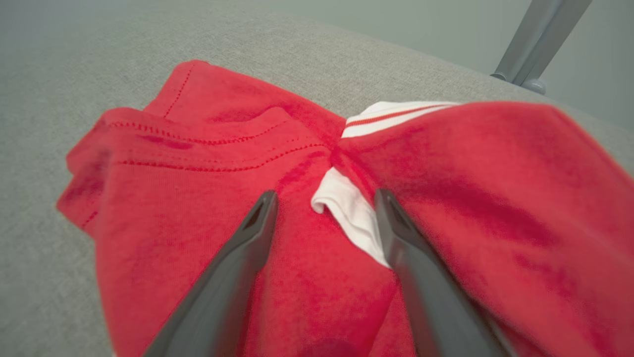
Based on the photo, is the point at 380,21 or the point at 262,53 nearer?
the point at 262,53

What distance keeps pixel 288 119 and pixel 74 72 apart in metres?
0.210

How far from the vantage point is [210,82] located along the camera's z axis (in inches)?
5.62

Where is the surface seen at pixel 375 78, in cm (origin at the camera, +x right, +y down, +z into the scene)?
(4.1, -6.9, 17.0)

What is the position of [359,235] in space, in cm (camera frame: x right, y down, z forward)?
(1.7, 2.2, 9.4)

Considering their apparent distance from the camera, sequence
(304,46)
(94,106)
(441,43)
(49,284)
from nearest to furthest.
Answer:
(49,284), (94,106), (304,46), (441,43)

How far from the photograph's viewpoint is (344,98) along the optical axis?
154 millimetres

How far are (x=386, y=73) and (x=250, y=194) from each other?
13.4cm

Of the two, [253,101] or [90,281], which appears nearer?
[90,281]

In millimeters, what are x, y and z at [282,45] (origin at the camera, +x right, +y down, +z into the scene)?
(-29, -113, 208)

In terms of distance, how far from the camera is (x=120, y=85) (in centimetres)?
18.0

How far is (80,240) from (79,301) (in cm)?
2.7

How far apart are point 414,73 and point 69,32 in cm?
36.1

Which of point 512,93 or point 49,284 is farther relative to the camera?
point 512,93

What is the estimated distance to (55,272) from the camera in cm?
9.3

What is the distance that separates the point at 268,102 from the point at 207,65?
0.051 meters

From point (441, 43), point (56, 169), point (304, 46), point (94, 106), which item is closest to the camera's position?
point (56, 169)

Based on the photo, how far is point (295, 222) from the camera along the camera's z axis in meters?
0.102

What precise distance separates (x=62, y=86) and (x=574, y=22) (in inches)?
22.51

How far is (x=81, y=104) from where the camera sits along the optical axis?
167 mm

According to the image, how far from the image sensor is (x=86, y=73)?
196 mm

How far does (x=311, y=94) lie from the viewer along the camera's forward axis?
0.516 ft

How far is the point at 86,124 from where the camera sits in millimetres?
153
